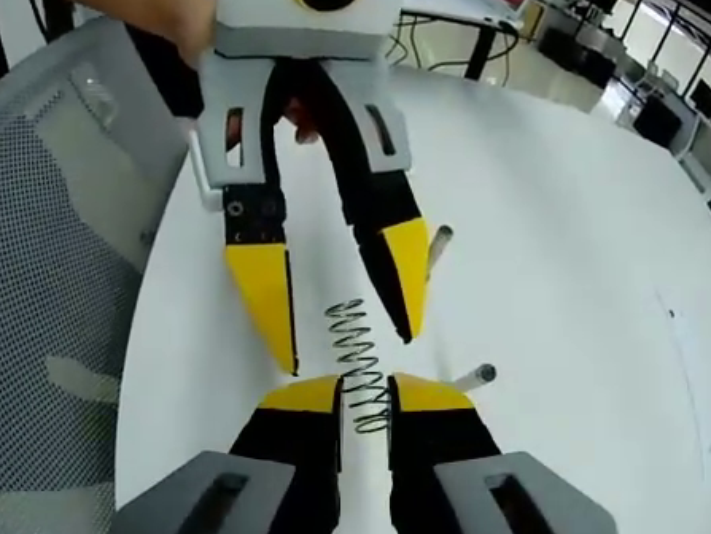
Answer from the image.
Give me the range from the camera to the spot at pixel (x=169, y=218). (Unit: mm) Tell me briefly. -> The camera sees the spot at pixel (x=169, y=218) at a depth of 259 millimetres.
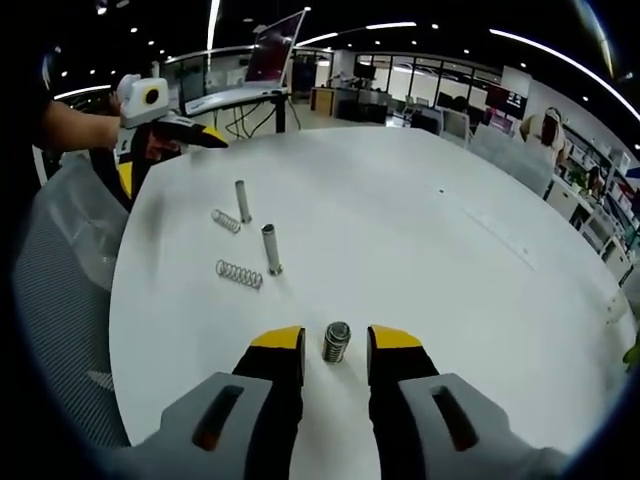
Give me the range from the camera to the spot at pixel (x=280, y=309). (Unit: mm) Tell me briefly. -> The camera sees the spot at pixel (x=280, y=309) at a depth of 181 millimetres.
